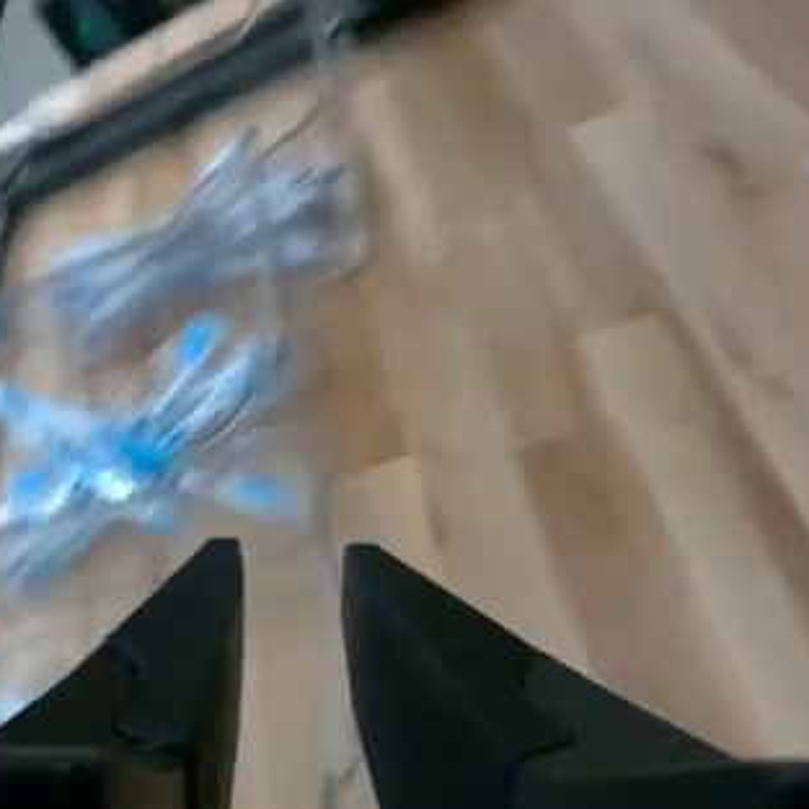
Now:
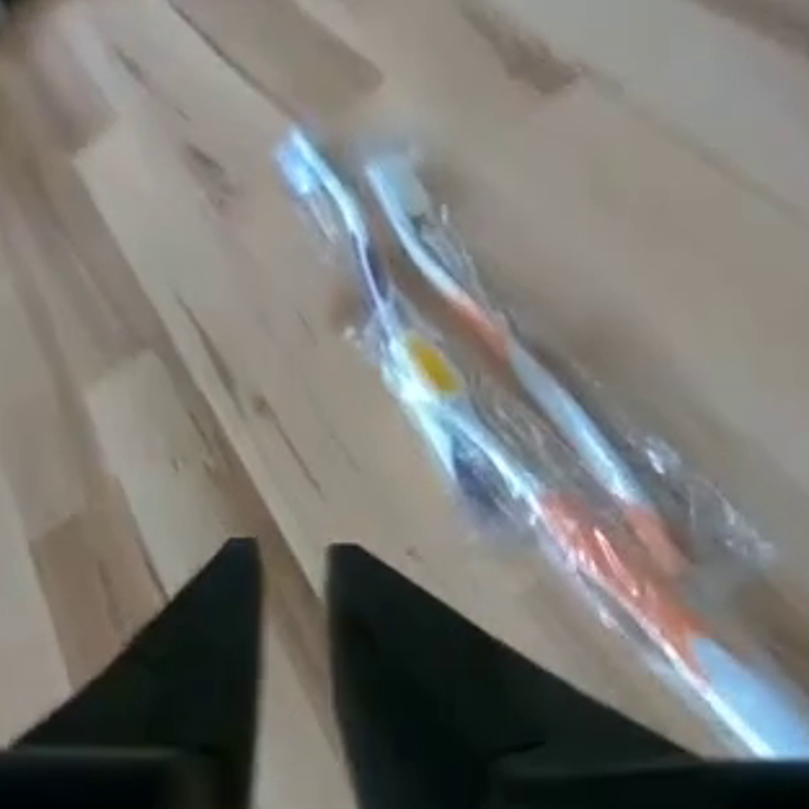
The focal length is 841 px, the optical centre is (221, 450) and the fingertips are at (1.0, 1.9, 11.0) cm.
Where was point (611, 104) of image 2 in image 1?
out of view
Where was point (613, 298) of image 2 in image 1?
out of view
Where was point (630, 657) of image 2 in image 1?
out of view
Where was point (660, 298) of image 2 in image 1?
out of view
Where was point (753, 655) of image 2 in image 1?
out of view
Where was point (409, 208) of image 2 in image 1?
out of view
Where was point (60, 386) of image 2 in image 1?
[553, 328]
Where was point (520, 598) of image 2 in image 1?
out of view
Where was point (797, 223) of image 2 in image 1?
out of view
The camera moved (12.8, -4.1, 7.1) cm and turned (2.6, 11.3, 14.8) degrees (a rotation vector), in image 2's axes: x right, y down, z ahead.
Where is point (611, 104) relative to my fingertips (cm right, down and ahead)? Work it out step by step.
Same point in image 1: out of view, so can't triangulate
Depth by eye ≈ 28.9 cm
Right of the camera ≈ 13.6 cm
Down from the camera ≈ -12.0 cm
From the fingertips = (right, down, depth) − fingertips = (13.6, -12.0, 28.9) − (1.0, 1.9, 11.0) = (12.6, -13.9, 17.9) cm
Between the fingers? no
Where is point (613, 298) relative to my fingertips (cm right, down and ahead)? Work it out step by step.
Same point in image 1: out of view, so can't triangulate
Depth by eye ≈ 25.5 cm
Right of the camera = (x − centre x) × depth / focal length = (613 − 221) × 25.5 / 841 = 11.9 cm
Down from the camera = (y − centre y) × depth / focal length = (298 − 450) × 25.5 / 841 = -4.6 cm
From the fingertips = (right, down, depth) − fingertips = (11.9, -4.6, 25.5) − (1.0, 1.9, 11.0) = (10.9, -6.5, 14.5) cm
Between the fingers? no
